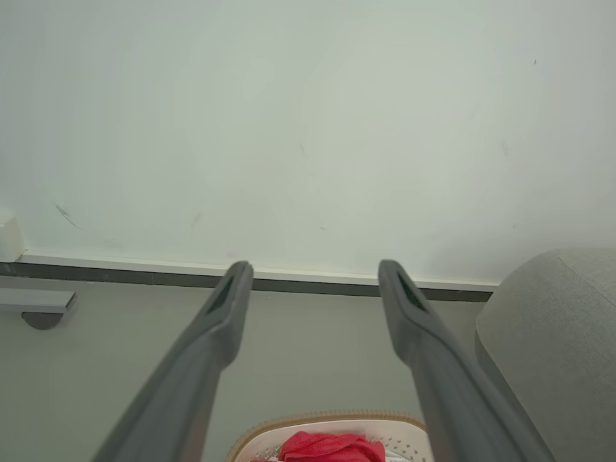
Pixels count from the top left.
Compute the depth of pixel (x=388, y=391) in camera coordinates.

~617 mm

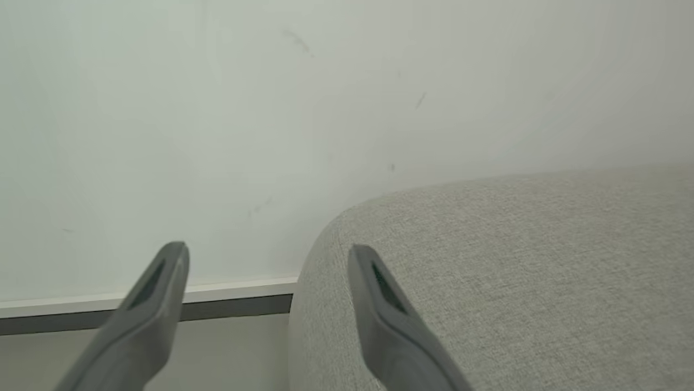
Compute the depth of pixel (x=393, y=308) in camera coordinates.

~85 mm

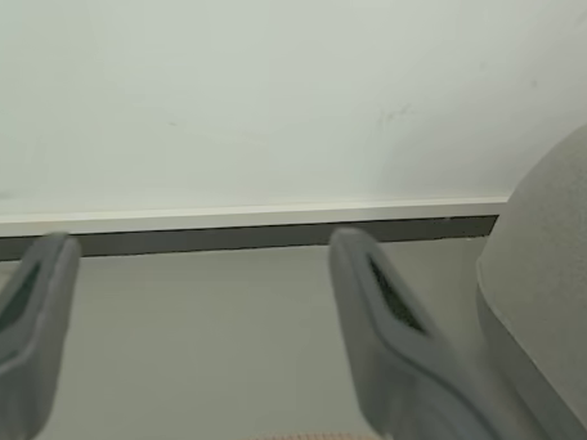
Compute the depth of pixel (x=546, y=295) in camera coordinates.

~652 mm

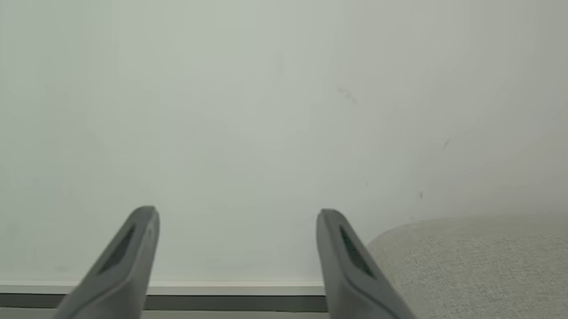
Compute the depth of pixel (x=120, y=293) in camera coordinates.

~74 mm

